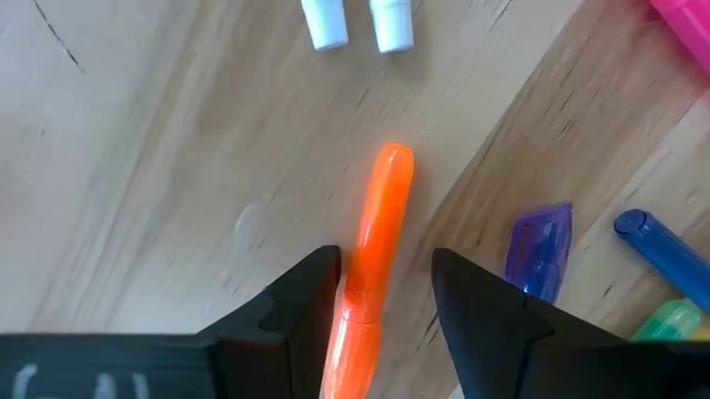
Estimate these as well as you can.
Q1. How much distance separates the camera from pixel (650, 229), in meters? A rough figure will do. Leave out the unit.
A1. 0.10

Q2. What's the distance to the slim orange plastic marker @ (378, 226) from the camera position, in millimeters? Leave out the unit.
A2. 94

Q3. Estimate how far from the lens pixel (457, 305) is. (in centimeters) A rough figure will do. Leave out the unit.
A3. 9

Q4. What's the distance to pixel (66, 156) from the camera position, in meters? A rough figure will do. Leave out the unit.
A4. 0.09

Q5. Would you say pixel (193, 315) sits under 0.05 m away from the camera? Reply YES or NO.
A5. NO

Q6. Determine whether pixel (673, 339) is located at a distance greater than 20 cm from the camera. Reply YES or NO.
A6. NO

